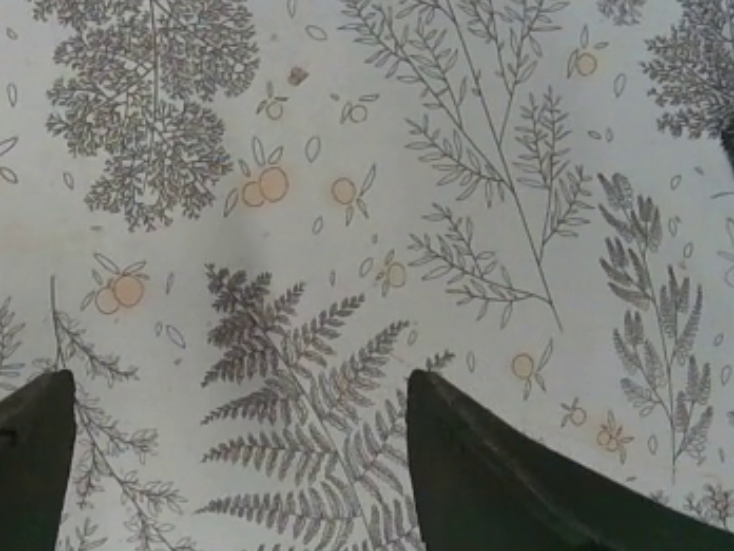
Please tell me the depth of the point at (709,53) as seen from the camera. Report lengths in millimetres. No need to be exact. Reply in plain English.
About 313 millimeters.
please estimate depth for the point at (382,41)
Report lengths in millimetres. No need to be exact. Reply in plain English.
The camera is 284 millimeters from the point at (382,41).
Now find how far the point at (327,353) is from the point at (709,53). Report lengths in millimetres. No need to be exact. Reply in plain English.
Close to 173 millimeters.
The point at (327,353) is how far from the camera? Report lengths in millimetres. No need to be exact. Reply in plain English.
It's about 283 millimeters away.
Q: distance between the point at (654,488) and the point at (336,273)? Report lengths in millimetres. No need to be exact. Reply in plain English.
Estimated: 141 millimeters.
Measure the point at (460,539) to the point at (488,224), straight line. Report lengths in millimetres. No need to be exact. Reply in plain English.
Straight line: 191 millimeters.
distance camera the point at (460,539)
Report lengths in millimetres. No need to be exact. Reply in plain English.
Maybe 114 millimeters.
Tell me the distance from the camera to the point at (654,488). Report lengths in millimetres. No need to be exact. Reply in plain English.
314 millimeters or so.
